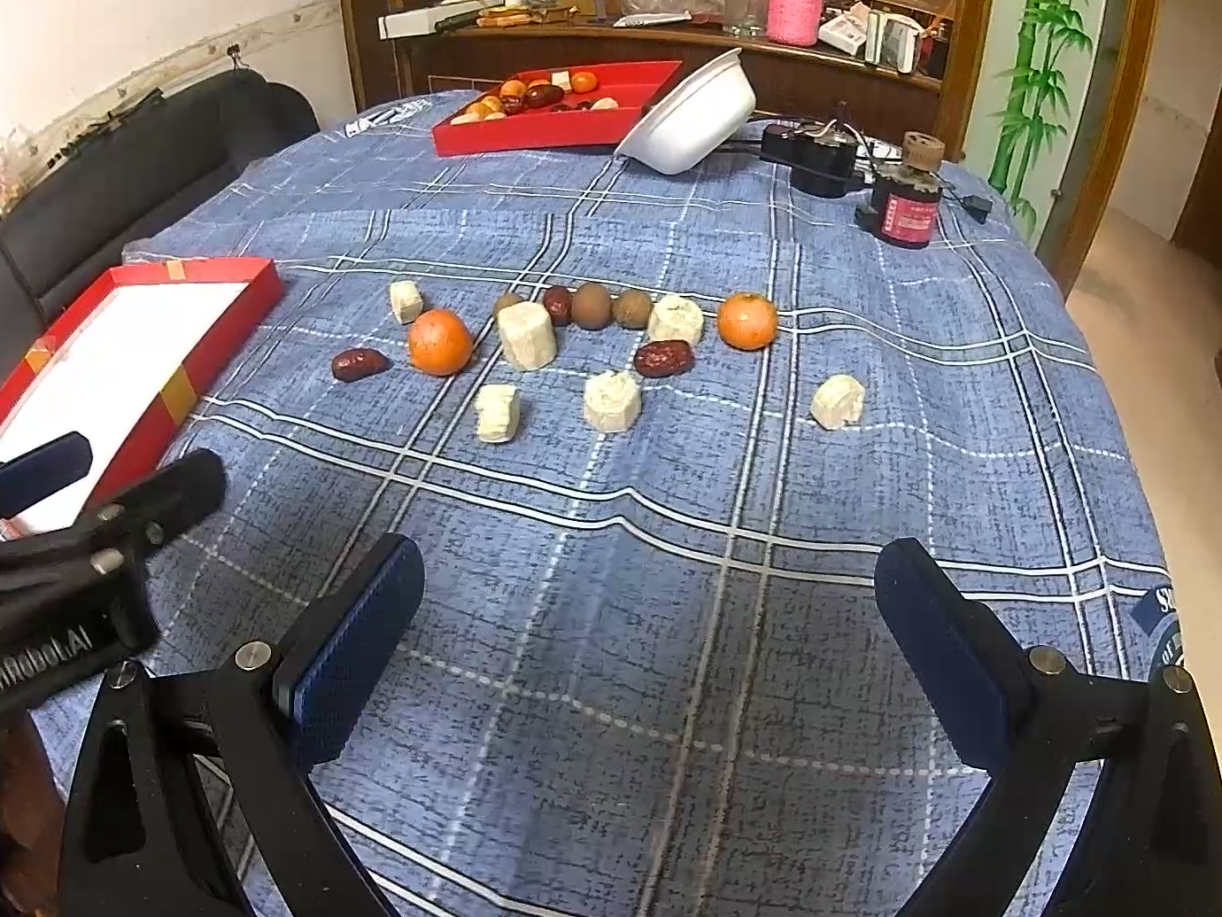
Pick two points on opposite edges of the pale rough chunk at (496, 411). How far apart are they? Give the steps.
Actual span ≈ 2.6 cm
Edge pixels: (496, 384), (496, 443)
Apparent span = 443 − 384 = 59 px
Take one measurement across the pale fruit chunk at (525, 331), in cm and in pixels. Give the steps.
Actual span ≈ 3.6 cm
Edge pixels: (518, 302), (535, 369)
Apparent span = √((535 − 518)² + (369 − 302)²) = 69 px
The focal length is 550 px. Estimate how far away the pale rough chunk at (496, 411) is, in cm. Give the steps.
Depth = focal length × actual span / apparent span = 550 × 2.6 / 59 = 24.2 cm
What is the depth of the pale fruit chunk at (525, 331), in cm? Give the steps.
Depth = focal length × actual span / apparent span = 550 × 3.6 / 69 = 28.7 cm
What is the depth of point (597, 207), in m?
0.418
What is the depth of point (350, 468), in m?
0.227
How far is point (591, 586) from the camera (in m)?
0.191
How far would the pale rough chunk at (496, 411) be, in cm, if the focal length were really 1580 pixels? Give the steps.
Depth = focal length × actual span / apparent span = 1580 × 2.6 / 59 = 69.6 cm
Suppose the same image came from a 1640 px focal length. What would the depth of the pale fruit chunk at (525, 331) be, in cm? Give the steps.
Depth = focal length × actual span / apparent span = 1640 × 3.6 / 69 = 85.6 cm
